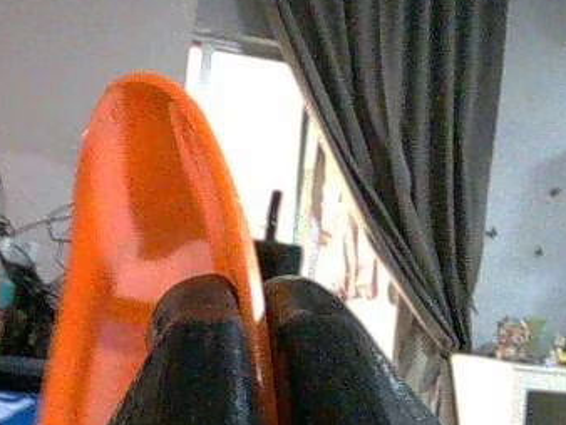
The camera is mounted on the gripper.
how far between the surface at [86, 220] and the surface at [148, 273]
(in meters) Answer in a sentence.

The Euclidean distance from the surface at [86, 220] to the surface at [148, 273] measures 0.033 m.

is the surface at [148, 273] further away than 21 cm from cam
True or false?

false

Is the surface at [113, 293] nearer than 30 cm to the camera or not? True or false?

true

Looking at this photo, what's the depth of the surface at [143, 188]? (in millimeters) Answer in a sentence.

The z-distance from the camera to the surface at [143, 188] is 162 mm.

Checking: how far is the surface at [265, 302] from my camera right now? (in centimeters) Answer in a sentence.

From where the picture was taken, the surface at [265, 302] is about 8.5 cm away.

